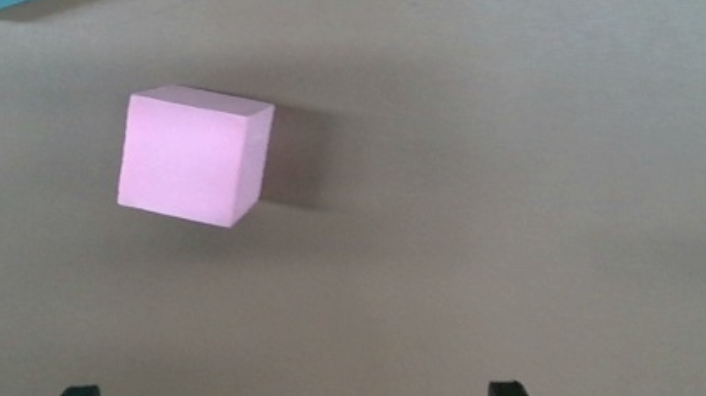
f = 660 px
Quick one: is the gripper right or left of the light pink block at (195, 146) in the frame?
right
As seen in this image, should the gripper go up or down to move toward the light pink block at (195, 146)?
up
